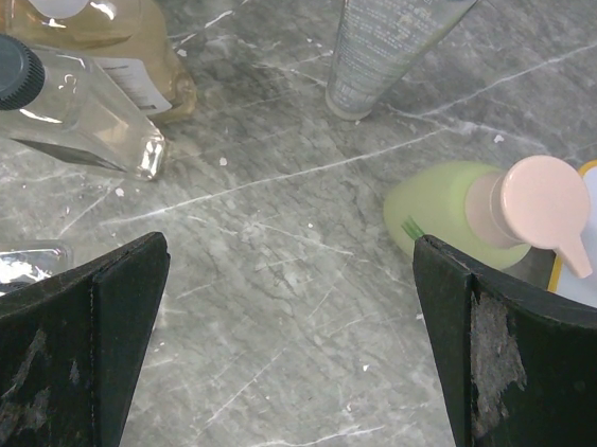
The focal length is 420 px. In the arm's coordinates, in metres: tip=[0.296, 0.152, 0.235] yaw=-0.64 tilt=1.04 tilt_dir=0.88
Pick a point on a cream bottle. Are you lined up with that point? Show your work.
Cream bottle: pixel (66, 7)
Spot straight below the gripper: (282, 248)
Offset right in the image: about -0.119 m
Offset up in the image: about 0.121 m
Image right, in the arm's axes = (cos(yaw), sin(yaw)) = (cos(-0.64), sin(-0.64)) = (0.802, -0.597)
Image up, in the arm's axes = (-sin(yaw), cos(yaw)) = (0.597, 0.802)
Move = offset right * image right + offset up * image up = -0.119 * (0.802, -0.597) + 0.121 * (0.597, 0.802) = (-0.023, 0.168) m
New position = tip + move = (0.296, 0.152) + (-0.023, 0.168) = (0.273, 0.320) m
Distance to move = sqrt((-0.023)^2 + 0.168^2) = 0.170 m
Lined up (within 0.02 m)? 0.170 >= 0.02, so no
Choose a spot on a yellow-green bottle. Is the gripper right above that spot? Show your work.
Yellow-green bottle: pixel (494, 214)
Spot straight below the gripper: (282, 248)
Offset right in the image: about 0.109 m
Offset up in the image: about 0.015 m
Image right, in the arm's axes = (cos(yaw), sin(yaw)) = (cos(-0.64), sin(-0.64)) = (0.802, -0.597)
Image up, in the arm's axes = (-sin(yaw), cos(yaw)) = (0.597, 0.802)
Move = offset right * image right + offset up * image up = 0.109 * (0.802, -0.597) + 0.015 * (0.597, 0.802) = (0.096, -0.053) m
New position = tip + move = (0.296, 0.152) + (0.096, -0.053) = (0.392, 0.099) m
Distance to move = sqrt(0.096^2 + (-0.053)^2) = 0.110 m
Lined up (within 0.02 m)? 0.110 >= 0.02, so no
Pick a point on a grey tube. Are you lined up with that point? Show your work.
Grey tube: pixel (405, 0)
Spot straight below the gripper: (282, 248)
Offset right in the image: about 0.064 m
Offset up in the image: about 0.136 m
Image right, in the arm's axes = (cos(yaw), sin(yaw)) = (cos(-0.64), sin(-0.64)) = (0.802, -0.597)
Image up, in the arm's axes = (-sin(yaw), cos(yaw)) = (0.597, 0.802)
Move = offset right * image right + offset up * image up = 0.064 * (0.802, -0.597) + 0.136 * (0.597, 0.802) = (0.133, 0.071) m
New position = tip + move = (0.296, 0.152) + (0.133, 0.071) = (0.429, 0.223) m
Distance to move = sqrt(0.133^2 + 0.071^2) = 0.151 m
Lined up (within 0.02 m)? 0.151 >= 0.02, so no
